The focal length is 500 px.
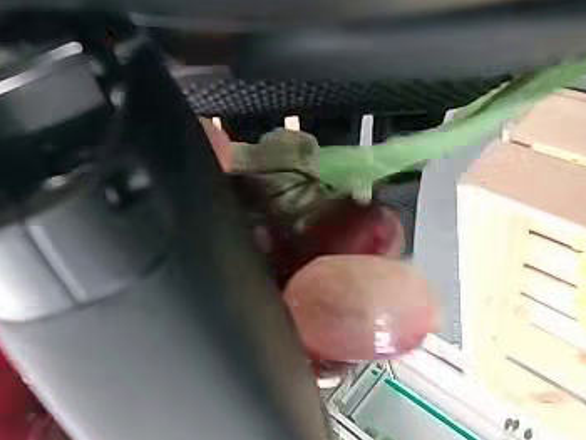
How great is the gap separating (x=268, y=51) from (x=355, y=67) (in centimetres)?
1.2

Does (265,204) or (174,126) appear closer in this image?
(174,126)

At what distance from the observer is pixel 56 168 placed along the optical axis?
0.197 ft

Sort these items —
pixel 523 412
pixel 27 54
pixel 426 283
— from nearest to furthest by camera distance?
pixel 27 54, pixel 426 283, pixel 523 412

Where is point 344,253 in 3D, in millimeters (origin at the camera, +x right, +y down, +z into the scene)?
(11, 7, 108)

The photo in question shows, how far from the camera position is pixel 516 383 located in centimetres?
67.2

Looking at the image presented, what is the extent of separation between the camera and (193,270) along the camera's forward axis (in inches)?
2.57

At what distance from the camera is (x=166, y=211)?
0.062 meters

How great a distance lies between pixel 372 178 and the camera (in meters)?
0.113

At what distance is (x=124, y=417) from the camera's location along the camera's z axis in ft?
0.227

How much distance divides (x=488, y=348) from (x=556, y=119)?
37.4 cm

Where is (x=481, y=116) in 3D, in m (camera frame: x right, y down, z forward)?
(0.034, -0.018, 0.095)

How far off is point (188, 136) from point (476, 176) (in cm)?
39.4

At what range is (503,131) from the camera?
0.436 metres

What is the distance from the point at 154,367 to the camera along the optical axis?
67 mm

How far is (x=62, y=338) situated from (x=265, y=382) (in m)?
0.030

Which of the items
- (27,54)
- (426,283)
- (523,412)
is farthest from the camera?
(523,412)

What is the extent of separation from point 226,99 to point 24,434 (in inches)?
3.29

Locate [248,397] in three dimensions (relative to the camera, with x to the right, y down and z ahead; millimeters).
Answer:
(-7, 27, 73)

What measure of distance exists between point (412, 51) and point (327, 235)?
50 millimetres

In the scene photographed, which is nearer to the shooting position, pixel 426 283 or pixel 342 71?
pixel 342 71

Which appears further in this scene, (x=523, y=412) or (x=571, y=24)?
(x=523, y=412)

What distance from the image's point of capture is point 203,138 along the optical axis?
0.226ft
